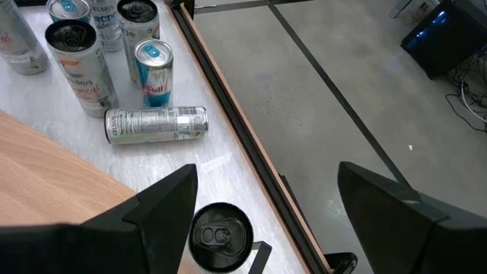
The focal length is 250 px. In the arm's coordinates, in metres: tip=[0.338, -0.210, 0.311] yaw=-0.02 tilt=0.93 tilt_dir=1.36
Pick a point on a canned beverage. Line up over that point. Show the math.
Canned beverage: at (132, 17)
Where the gripper would land: (222, 225)
Offset right in the image ≈ -0.133 m
Offset up in the image ≈ 0.274 m
Image right, in the arm's axes = (cos(yaw), sin(yaw)) = (cos(-0.02), sin(-0.02)) = (1.000, -0.020)
Image up, in the arm's axes = (-sin(yaw), cos(yaw)) = (0.020, 1.000)
Move = offset right * image right + offset up * image up = -0.133 * (1.000, -0.020) + 0.274 * (0.020, 1.000) = (-0.128, 0.277) m
Goal = tip + move = (0.338, -0.210) + (-0.128, 0.277) = (0.210, 0.067) m
Length of the move = sqrt((-0.128)^2 + 0.277^2) = 0.305 m
Lined up before the move (within 0.02 m)? 0.305 >= 0.02, so no
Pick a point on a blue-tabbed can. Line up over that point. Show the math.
Blue-tabbed can: at (153, 49)
Where the gripper would land: (222, 225)
Offset right in the image ≈ -0.100 m
Offset up in the image ≈ 0.243 m
Image right, in the arm's axes = (cos(yaw), sin(yaw)) = (cos(-0.02), sin(-0.02)) = (1.000, -0.020)
Image up, in the arm's axes = (-sin(yaw), cos(yaw)) = (0.020, 1.000)
Move = offset right * image right + offset up * image up = -0.100 * (1.000, -0.020) + 0.243 * (0.020, 1.000) = (-0.095, 0.245) m
Goal = tip + move = (0.338, -0.210) + (-0.095, 0.245) = (0.243, 0.035) m
Length of the move = sqrt((-0.095)^2 + 0.245^2) = 0.263 m
Lined up before the move (within 0.02 m)? 0.263 >= 0.02, so no
